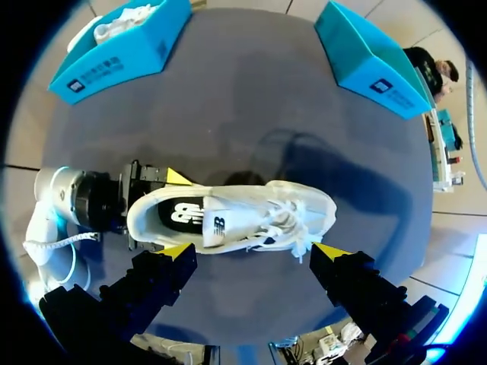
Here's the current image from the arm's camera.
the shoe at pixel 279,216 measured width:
7.4cm
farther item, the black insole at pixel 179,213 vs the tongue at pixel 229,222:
the black insole
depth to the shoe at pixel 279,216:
19.0cm
